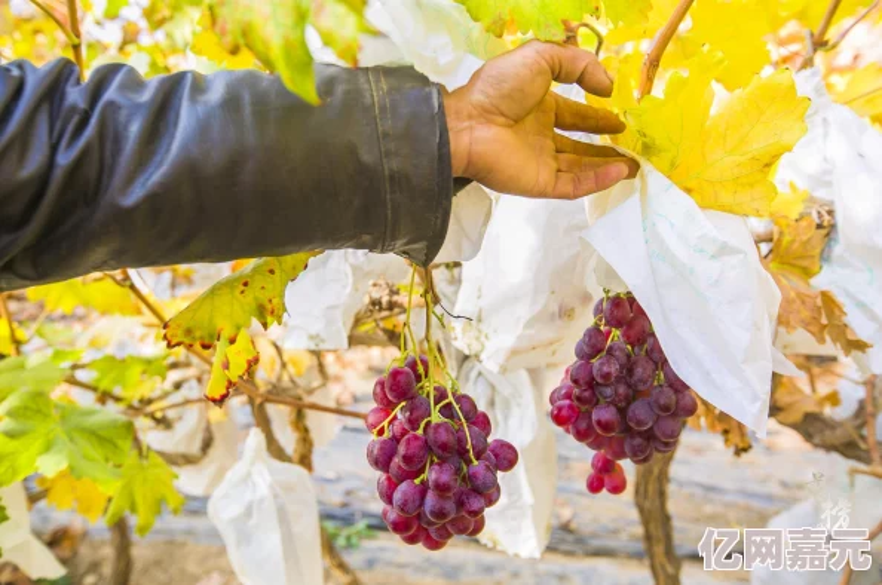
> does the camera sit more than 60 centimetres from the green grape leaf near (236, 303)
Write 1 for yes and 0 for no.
1
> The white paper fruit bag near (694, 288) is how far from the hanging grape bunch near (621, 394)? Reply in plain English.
About 17.4 centimetres apart.
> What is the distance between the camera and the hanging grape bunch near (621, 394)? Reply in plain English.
104.7 centimetres from the camera.
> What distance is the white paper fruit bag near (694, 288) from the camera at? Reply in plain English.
Roughly 91.0 centimetres.
